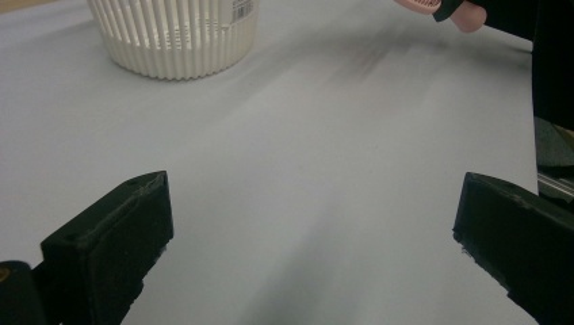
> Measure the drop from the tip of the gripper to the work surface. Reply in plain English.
The drop is 7.5cm.
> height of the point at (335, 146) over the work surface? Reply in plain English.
Its height is 0.0cm.
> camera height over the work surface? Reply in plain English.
The camera is at 16.3cm.
